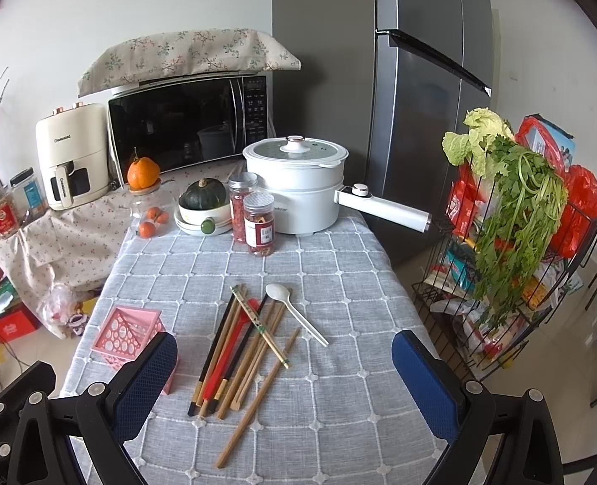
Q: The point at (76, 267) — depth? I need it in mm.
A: 569 mm.
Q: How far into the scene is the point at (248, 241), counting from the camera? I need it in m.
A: Maybe 0.508 m.
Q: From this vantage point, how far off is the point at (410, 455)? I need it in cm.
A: I'd say 20.3 cm.
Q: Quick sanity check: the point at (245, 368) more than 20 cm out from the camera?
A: Yes
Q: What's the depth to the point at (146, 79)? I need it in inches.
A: Approximately 17.6 in.
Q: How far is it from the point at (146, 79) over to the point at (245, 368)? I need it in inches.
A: About 25.5 in, straight-line.
